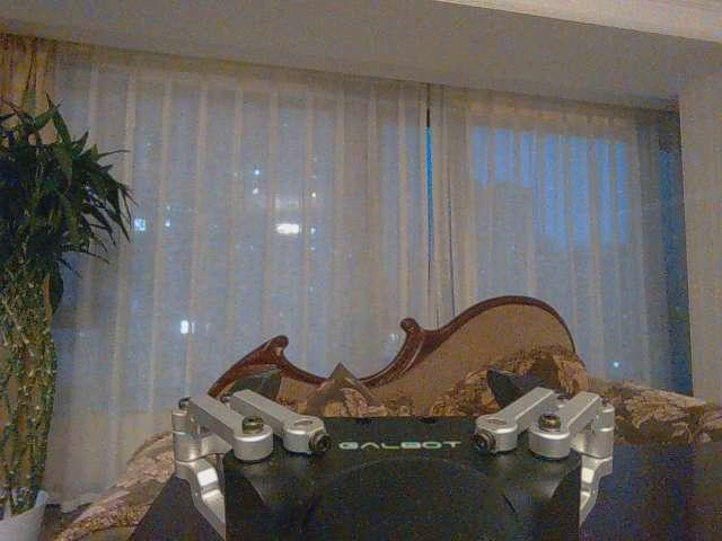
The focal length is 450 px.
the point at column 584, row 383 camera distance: 1789 mm
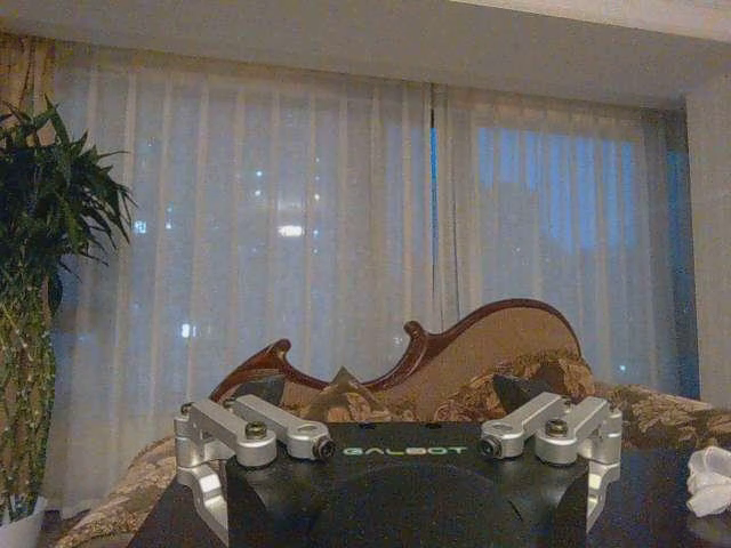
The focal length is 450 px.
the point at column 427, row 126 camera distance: 2738 mm
